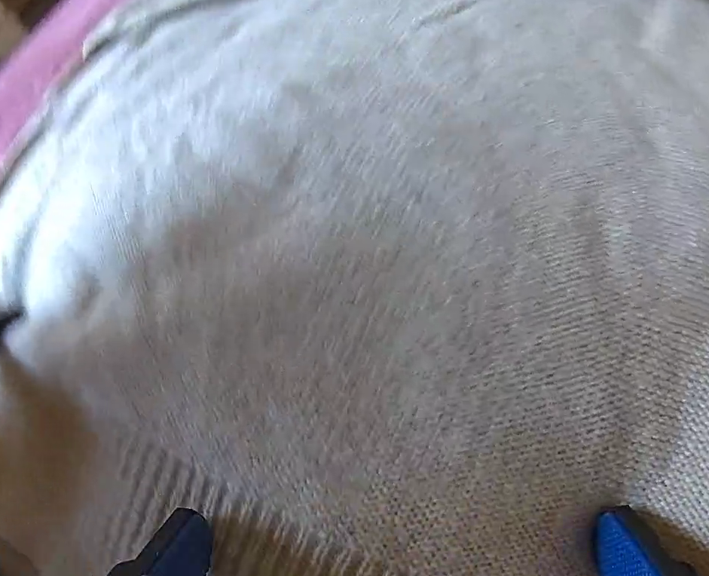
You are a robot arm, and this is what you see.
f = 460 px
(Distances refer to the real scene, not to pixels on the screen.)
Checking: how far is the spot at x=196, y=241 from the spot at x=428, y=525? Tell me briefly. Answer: 12.7 cm or so.
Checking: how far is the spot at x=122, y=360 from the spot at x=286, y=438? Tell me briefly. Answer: 7.6 cm or so.
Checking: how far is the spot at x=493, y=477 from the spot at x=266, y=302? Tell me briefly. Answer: 8.4 cm or so.
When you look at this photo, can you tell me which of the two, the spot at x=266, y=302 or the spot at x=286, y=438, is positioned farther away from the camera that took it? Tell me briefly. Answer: I think the spot at x=266, y=302.
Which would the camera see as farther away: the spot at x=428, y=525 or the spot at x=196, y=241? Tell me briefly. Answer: The spot at x=196, y=241 sits farther back.
